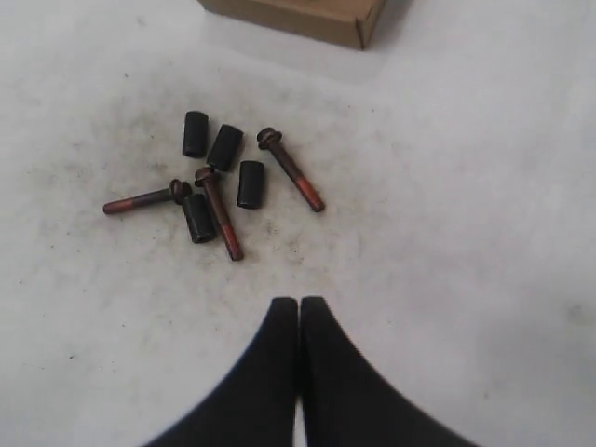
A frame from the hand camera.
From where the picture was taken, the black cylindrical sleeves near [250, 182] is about 33.1 centimetres away.
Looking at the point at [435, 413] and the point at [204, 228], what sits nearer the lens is the point at [435, 413].
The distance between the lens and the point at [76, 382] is 33.9 centimetres.
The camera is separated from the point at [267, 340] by 9.2 centimetres.
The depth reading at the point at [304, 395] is 10.1 centimetres.
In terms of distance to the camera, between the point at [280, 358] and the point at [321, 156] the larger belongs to the point at [321, 156].
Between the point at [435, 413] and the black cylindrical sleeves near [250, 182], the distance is 19.1 centimetres.
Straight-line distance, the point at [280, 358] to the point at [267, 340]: 0.8 centimetres.
